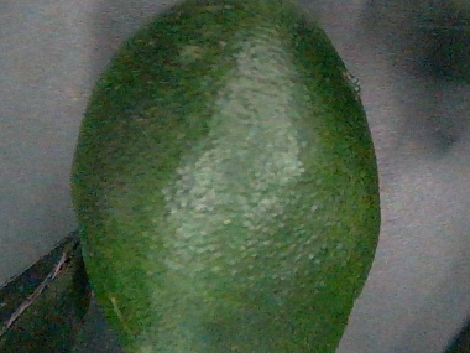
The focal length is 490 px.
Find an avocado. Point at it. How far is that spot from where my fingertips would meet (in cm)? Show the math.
Where the fingertips would meet: at (293, 249), depth ≈ 10.0 cm
Avocado: at (225, 176), depth ≈ 7.1 cm
Forward = object depth - fingertip depth = 7.1 - 10.0 = -2.9 cm
Right of the fingertips ≈ -1.2 cm
Down from the fingertips ≈ -1.7 cm
Total distance = √(forward² + right² + down²) = √((-2.9)² + (-1.2)² + (-1.7)²) = 3.6 cm
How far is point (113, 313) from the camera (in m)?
0.082
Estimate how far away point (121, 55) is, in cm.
8.2
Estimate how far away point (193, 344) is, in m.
0.077
